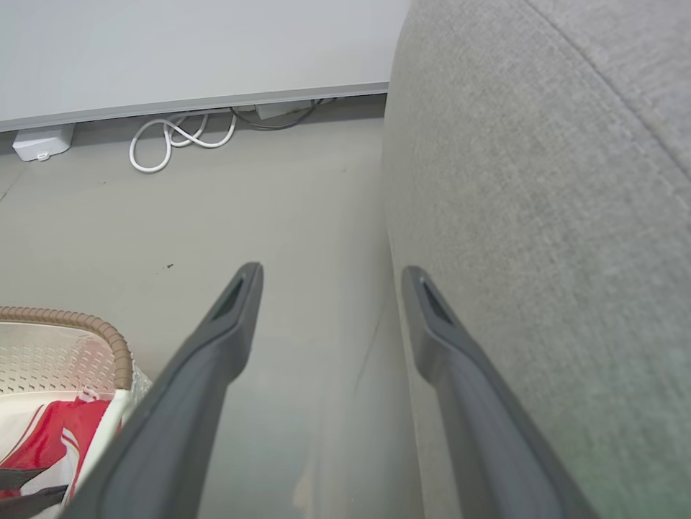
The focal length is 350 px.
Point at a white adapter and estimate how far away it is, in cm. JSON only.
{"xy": [43, 140], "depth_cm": 64.0}
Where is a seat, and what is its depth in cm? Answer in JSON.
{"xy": [596, 215], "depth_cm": 9.2}
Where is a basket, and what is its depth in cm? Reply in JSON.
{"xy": [20, 316], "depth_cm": 27.5}
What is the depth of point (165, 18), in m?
0.499
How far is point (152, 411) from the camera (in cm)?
6.2
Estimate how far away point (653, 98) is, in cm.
9.2
